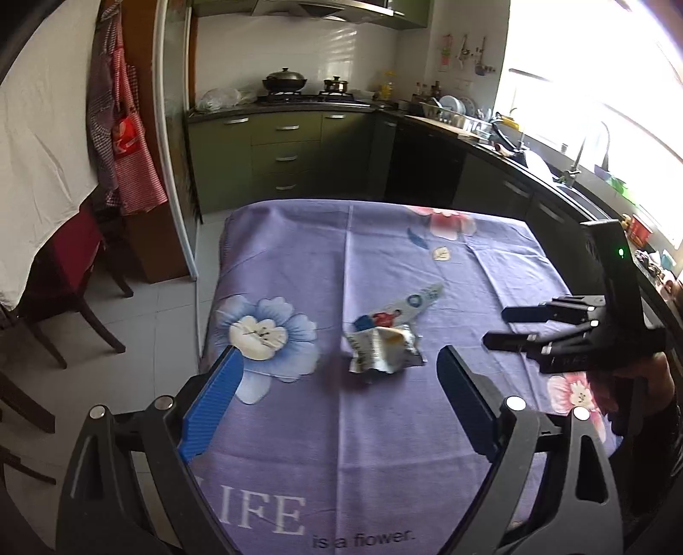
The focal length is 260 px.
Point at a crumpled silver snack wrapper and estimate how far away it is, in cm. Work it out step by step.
Position in the image: (384, 350)
Endpoints: (383, 327), (388, 373)
Span in the image = sqrt((388 - 383)^2 + (373 - 327)^2) = 46 px
True span ≈ 4.8 cm
Distance from the camera = focal length * true span / span in the image = 260 * 4.8 / 46 = 27.1 cm
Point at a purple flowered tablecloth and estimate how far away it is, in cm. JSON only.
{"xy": [384, 448], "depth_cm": 20.3}
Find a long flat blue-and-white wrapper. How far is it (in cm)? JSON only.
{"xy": [401, 305], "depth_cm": 30.6}
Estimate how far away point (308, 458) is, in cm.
19.2
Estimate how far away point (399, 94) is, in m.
1.813
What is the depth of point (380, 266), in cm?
38.9
